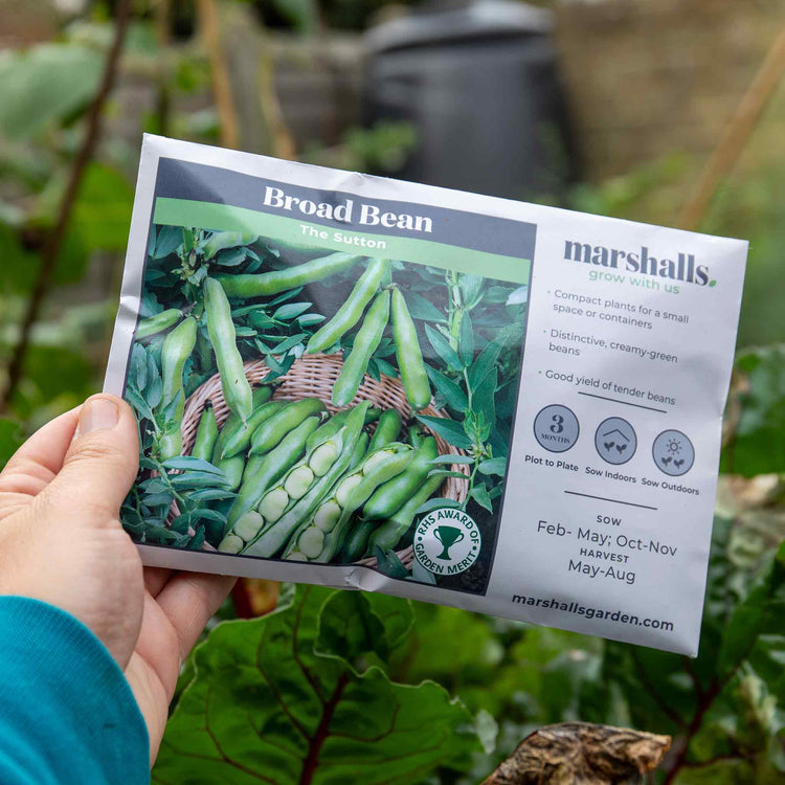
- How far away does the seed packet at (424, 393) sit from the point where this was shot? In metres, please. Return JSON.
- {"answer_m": 0.335}
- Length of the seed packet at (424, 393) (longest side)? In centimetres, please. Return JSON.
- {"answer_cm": 16.1}
